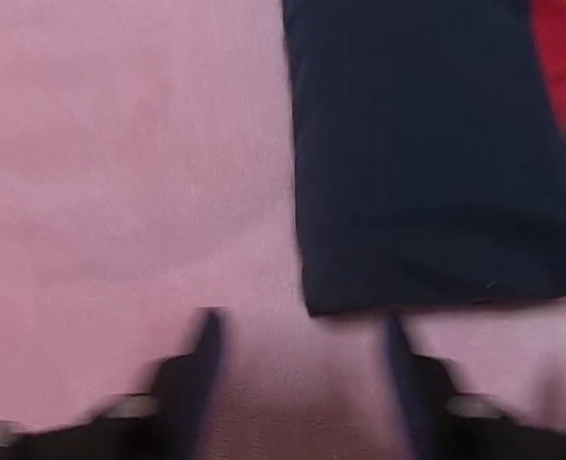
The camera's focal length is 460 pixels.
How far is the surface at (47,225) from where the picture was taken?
242 mm
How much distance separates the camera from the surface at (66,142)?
246 mm
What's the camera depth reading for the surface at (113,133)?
243 mm
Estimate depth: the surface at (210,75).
240 mm
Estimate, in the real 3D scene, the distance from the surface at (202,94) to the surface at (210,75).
12 mm
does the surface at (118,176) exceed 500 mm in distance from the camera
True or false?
False
